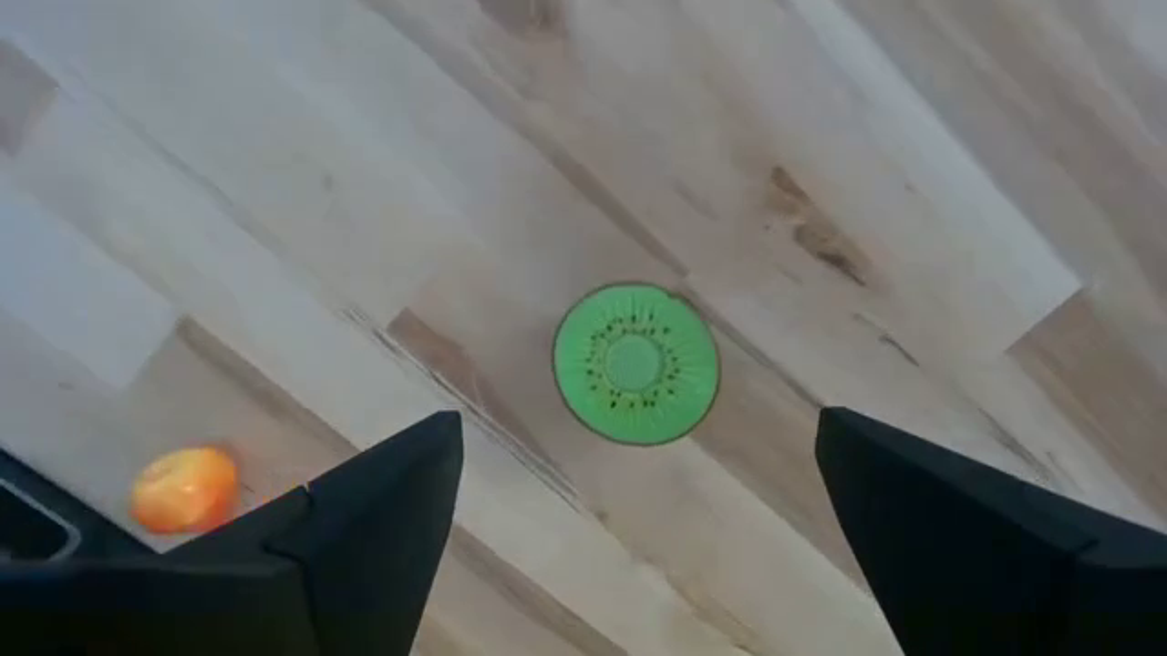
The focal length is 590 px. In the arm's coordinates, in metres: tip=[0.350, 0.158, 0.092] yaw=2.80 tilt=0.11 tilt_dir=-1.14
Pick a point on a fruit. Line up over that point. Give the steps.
Fruit: pixel (639, 372)
Spot straight below the gripper: (648, 328)
Error right in the picture ≈ -0.003 m
Error up in the picture ≈ -0.013 m
Picture right, in the arm's axes = (cos(yaw), sin(yaw)) = (cos(2.80), sin(2.80)) = (-0.942, 0.335)
Picture up, in the arm's axes = (-sin(yaw), cos(yaw)) = (-0.335, -0.942)
Move = error right · picture right + error up · picture up = -0.003 · (-0.942, 0.335) + (-0.013) · (-0.335, -0.942) = (0.007, 0.011) m
Goal = tip + move = (0.350, 0.158) + (0.007, 0.011) = (0.357, 0.169) m
Distance to move = √(0.007² + 0.011²) = 0.013 m
Already lined up (within 0.02 m)? 0.013 < 0.02, so yes
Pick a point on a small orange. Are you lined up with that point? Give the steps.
Small orange: pixel (185, 498)
Spot straight below the gripper: (648, 328)
Error right in the picture ≈ -0.156 m
Error up in the picture ≈ -0.064 m
Picture right, in the arm's axes = (cos(yaw), sin(yaw)) = (cos(2.80), sin(2.80)) = (-0.942, 0.335)
Picture up, in the arm's axes = (-sin(yaw), cos(yaw)) = (-0.335, -0.942)
Move = error right · picture right + error up · picture up = -0.156 · (-0.942, 0.335) + (-0.064) · (-0.335, -0.942) = (0.168, 0.008) m
Goal = tip + move = (0.350, 0.158) + (0.168, 0.008) = (0.518, 0.166) m
Distance to move = √(0.168² + 0.008²) = 0.168 m
Lined up (within 0.02 m)? 0.168 ≥ 0.02, so no
